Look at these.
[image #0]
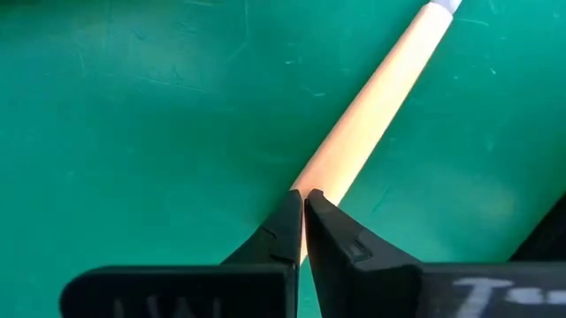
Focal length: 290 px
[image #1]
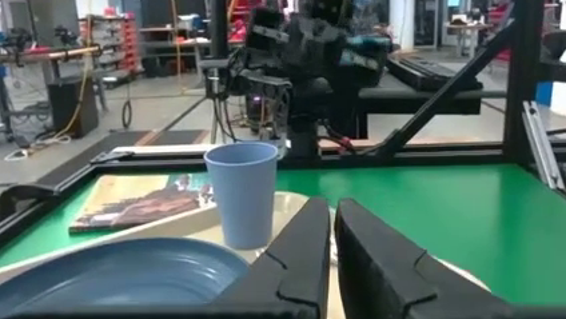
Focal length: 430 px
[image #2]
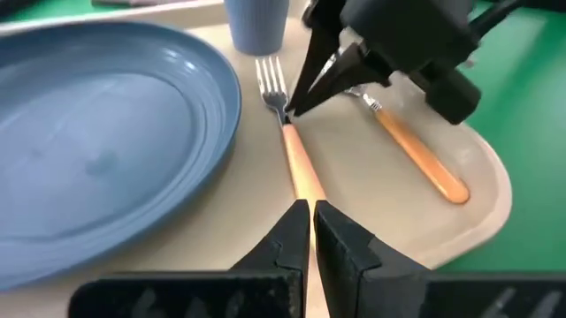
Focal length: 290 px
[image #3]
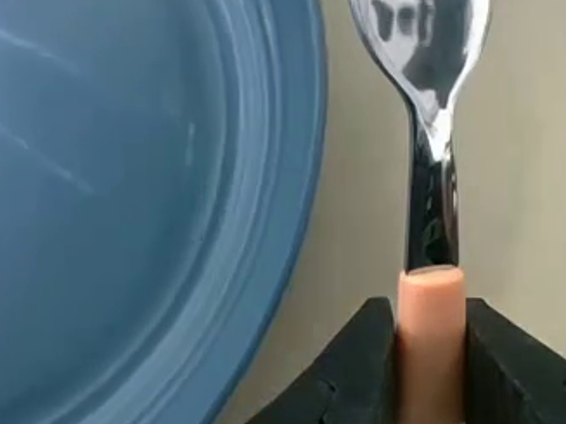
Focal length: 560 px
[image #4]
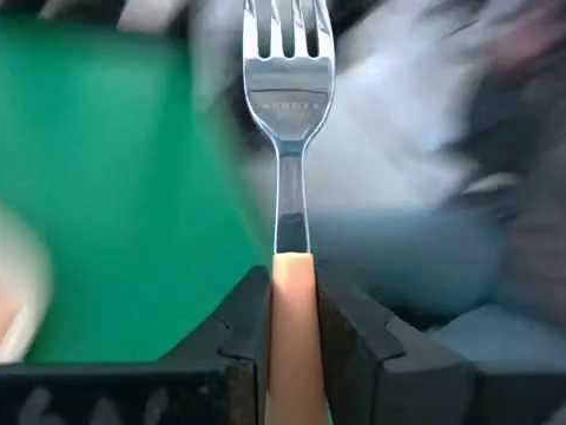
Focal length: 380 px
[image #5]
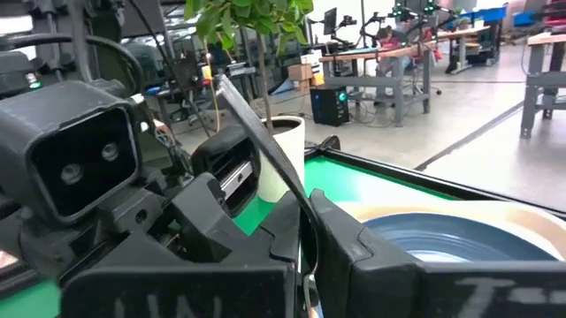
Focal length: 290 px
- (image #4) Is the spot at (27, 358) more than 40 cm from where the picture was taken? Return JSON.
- {"estimate": false}
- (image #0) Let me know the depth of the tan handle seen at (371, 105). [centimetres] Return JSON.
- {"estimate_cm": 11.0}
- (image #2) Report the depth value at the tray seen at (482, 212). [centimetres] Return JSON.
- {"estimate_cm": 18.7}
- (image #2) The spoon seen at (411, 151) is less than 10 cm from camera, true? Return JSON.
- {"estimate": false}
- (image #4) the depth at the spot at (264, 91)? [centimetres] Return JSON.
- {"estimate_cm": 11.2}
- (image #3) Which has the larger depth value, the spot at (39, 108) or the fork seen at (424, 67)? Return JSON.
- {"estimate": "spot at (39, 108)"}
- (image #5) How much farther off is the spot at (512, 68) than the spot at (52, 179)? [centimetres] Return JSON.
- {"estimate_cm": 484.4}
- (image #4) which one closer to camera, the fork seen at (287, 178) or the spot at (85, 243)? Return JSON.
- {"estimate": "fork seen at (287, 178)"}
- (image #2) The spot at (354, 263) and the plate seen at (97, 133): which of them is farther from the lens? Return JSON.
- {"estimate": "plate seen at (97, 133)"}
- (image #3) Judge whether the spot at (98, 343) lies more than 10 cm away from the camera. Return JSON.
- {"estimate": true}
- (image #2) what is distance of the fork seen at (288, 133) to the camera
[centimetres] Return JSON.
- {"estimate_cm": 23.4}
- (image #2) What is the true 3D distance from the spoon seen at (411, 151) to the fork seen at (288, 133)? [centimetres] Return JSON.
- {"estimate_cm": 10.0}
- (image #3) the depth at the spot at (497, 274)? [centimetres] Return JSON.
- {"estimate_cm": 14.8}
